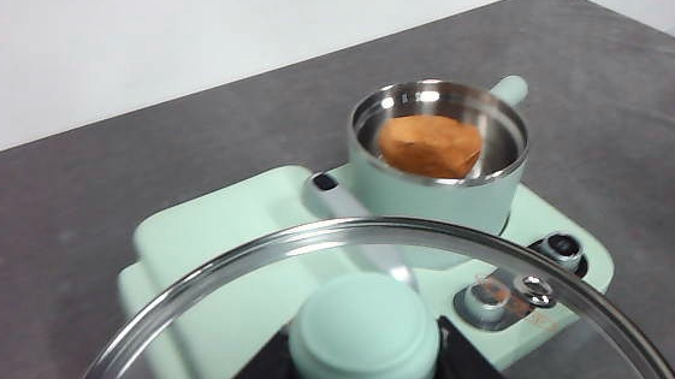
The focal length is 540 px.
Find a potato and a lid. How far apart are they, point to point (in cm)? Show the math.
Potato: pixel (428, 146), depth ≈ 48.2 cm
Lid: pixel (189, 308), depth ≈ 16.7 cm
Gap in the image plane ≈ 13.9 cm
Depth gap = 48.2 − 16.7 = 31.5 cm
Total distance = √(gap in the image plane² + depth gap²) = √(13.9² + 31.5²) = 34.4 cm
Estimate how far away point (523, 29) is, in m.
0.945
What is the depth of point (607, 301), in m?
0.157
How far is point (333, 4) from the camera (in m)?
0.832
